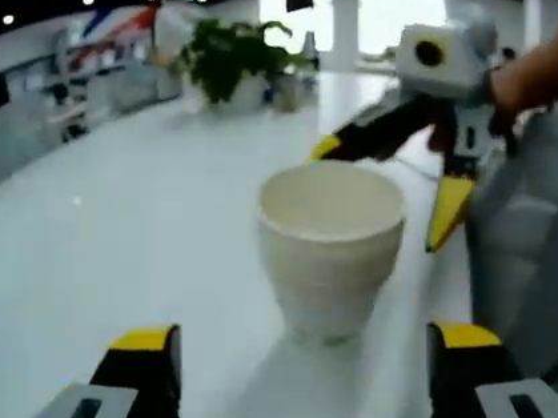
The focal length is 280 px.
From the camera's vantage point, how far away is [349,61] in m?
4.898

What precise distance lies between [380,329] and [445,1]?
5.621 m

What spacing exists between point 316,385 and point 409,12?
5648 mm

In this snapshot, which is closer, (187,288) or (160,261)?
(187,288)

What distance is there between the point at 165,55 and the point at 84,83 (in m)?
4.086

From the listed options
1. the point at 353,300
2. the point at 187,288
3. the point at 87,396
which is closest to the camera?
the point at 87,396

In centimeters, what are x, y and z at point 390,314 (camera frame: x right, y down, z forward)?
(8.6, 8.3, 19.8)

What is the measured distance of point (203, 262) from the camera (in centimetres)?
26.8

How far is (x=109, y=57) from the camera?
410.6 cm

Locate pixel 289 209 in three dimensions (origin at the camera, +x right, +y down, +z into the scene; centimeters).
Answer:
(0.6, 0.0, 14.6)

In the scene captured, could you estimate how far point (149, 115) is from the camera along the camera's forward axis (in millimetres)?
1002

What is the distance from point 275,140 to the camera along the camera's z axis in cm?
56.4

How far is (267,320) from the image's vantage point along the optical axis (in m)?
0.207

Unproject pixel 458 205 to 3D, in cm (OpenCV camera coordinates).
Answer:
(11.9, -0.2, 16.1)

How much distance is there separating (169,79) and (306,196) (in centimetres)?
151.9

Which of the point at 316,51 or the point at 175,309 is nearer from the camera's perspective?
the point at 175,309

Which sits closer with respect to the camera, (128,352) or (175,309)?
(128,352)

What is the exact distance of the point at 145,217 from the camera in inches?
13.68

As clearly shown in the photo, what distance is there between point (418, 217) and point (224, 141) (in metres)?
0.427

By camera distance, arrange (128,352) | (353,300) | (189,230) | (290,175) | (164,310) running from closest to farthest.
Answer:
(128,352) < (353,300) < (290,175) < (164,310) < (189,230)

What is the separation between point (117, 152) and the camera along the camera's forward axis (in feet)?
2.039

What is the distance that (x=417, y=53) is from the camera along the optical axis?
7.31 inches

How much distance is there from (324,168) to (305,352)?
126 mm
